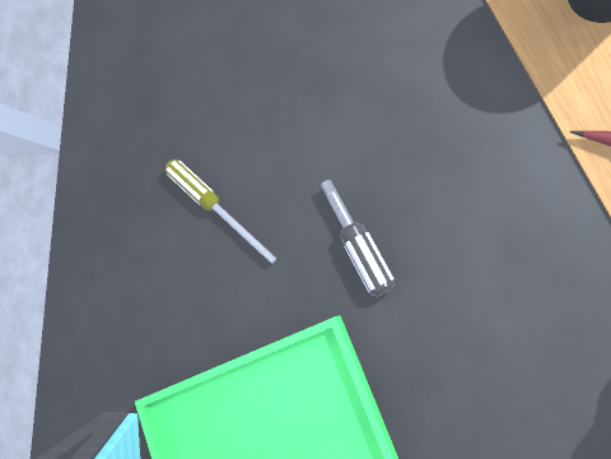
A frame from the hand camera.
Q: camera image wise should i go up or down to be aiming at the screwdriver at <209, 200>
A: up
Q: Would moving the gripper 4 inches in its pointing direction leave it still before the spot at <595, 307>? Yes or no?
A: yes
Q: Sideways, where's the spot at <595, 307> compared to the fingertips? Use inches.
A: 5.8 inches right
Q: Give me the fingertip distance to the screwdriver at <360, 247>. Use inches.
A: roughly 9.8 inches
Q: What lateral offset separates the screwdriver at <209, 200> from the gripper's fingertips? Use inches.
A: 4.0 inches left
Q: How far does the camera sit from the spot at <89, 388>? Use inches.
A: roughly 16.1 inches
Q: Is the arm lined up on the spot at <479, 244>, give or take 1.4 inches? Yes or no?
A: no
Q: Depth of the screwdriver at <209, 200> from the viewer? Use inches.
A: roughly 14.9 inches
